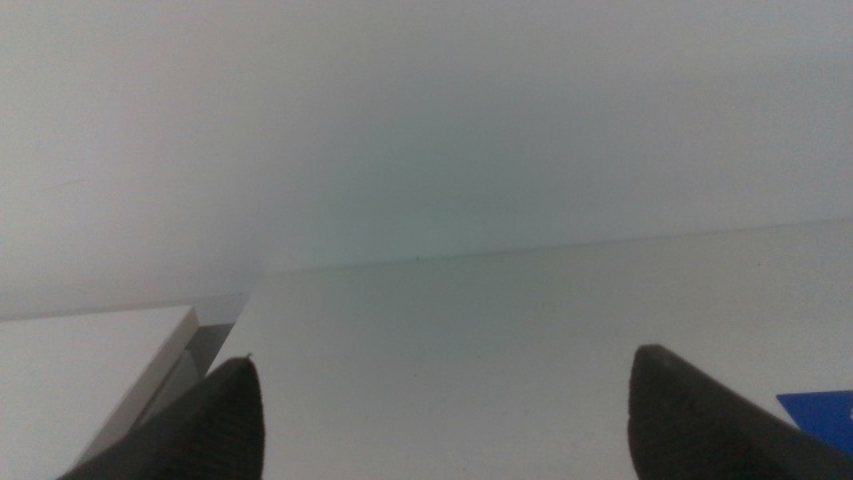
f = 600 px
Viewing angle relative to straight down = 67°
